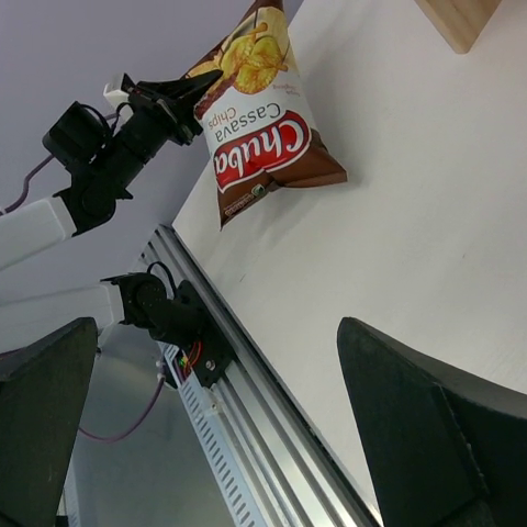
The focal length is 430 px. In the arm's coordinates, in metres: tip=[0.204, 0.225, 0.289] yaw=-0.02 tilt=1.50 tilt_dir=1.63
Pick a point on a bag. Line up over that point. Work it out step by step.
Bag: pixel (264, 139)
Spot straight below the gripper: (521, 436)
Gap right in the picture ≈ -0.109 m
Gap up in the picture ≈ 0.322 m
Picture right, in the arm's axes = (cos(yaw), sin(yaw)) = (cos(-0.02), sin(-0.02)) = (1.000, -0.020)
Picture up, in the arm's axes = (-sin(yaw), cos(yaw)) = (0.020, 1.000)
Move = gap right × picture right + gap up × picture up = -0.109 × (1.000, -0.020) + 0.322 × (0.020, 1.000) = (-0.103, 0.324) m
New position = tip + move = (0.204, 0.225) + (-0.103, 0.324) = (0.101, 0.549) m
Distance to move = √((-0.103)² + 0.324²) = 0.340 m
Lined up already (within 0.02 m)? 0.340 ≥ 0.02, so no
